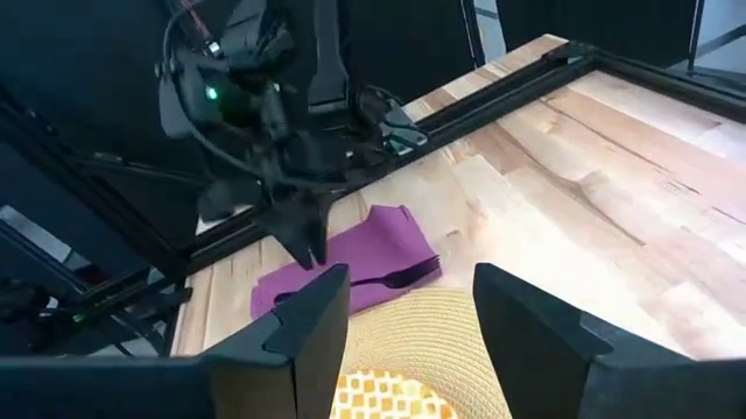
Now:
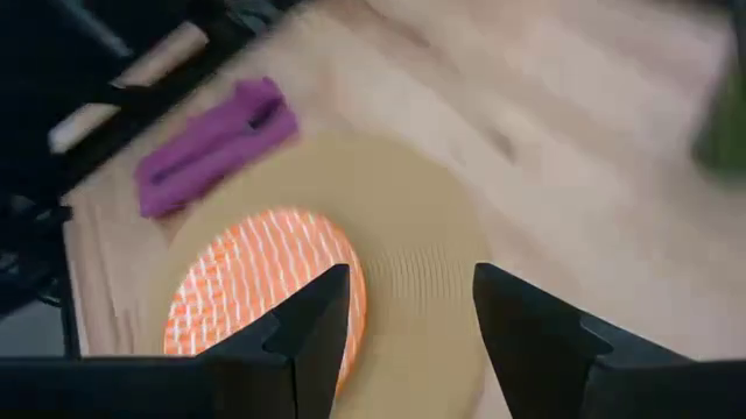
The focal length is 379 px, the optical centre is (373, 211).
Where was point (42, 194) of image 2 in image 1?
[171, 272]
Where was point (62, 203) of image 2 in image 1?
[187, 284]
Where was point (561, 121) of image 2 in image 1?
out of view
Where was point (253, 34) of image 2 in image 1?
[400, 159]
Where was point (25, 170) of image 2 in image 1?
[168, 247]
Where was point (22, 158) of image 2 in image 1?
[170, 236]
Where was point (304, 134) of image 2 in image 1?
[439, 281]
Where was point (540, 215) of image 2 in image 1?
out of view
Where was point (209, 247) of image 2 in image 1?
hidden
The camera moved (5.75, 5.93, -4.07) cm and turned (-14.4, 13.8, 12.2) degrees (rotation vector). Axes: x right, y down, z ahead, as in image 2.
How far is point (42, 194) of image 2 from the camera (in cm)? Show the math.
In image 1: (171, 272)
Lens distortion: small
Without the rotation = (171, 272) rotated by (14.4, -13.8, -12.2) degrees = (53, 237)
Parallax in y = 237 - 194 = 43 px
Pixels from centre = 237 - 211 = 26 px
Depth = (focal length * move down - pixels from centre * move ahead) / parallax = (379 * 5.93 - 26 * (-4.07)) / 43 = (2247.47 - (-105.82)) / 43 = 2353.29 / 43 = 54.7 cm
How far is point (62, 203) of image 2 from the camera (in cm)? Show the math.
In image 1: (187, 284)
Lens distortion: small
Without the rotation = (187, 284) rotated by (14.4, -13.8, -12.2) degrees = (78, 245)
Parallax in y = 245 - 203 = 42 px
Pixels from centre = 245 - 211 = 34 px
Depth = (focal length * move down - pixels from centre * move ahead) / parallax = (379 * 5.93 - 34 * (-4.07)) / 42 = (2247.47 - (-138.38)) / 42 = 2385.85 / 42 = 56.8 cm
